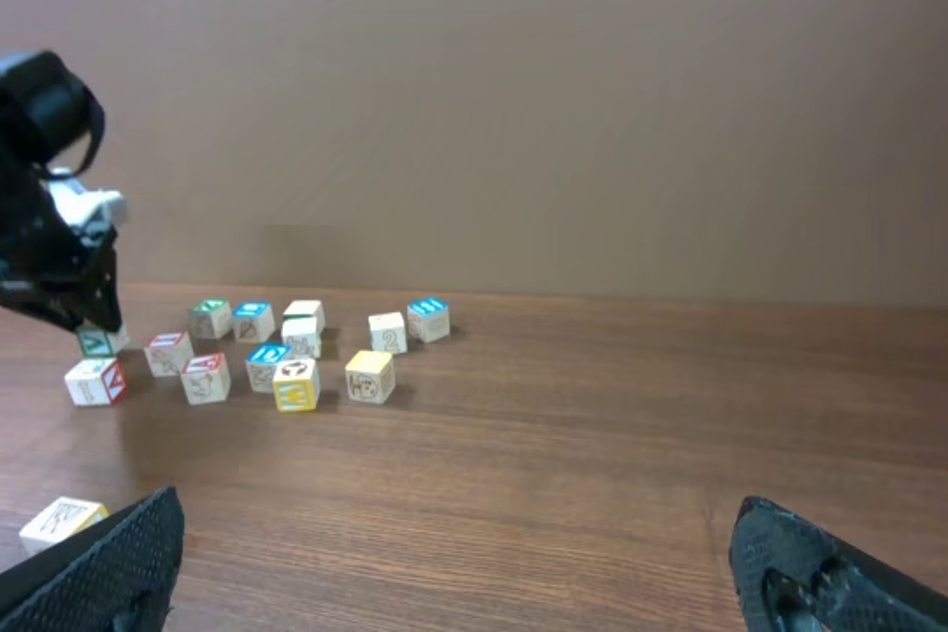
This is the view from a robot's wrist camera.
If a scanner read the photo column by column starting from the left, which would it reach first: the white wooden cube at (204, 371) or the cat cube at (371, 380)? the white wooden cube
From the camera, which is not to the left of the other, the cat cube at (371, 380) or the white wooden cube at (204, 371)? the cat cube
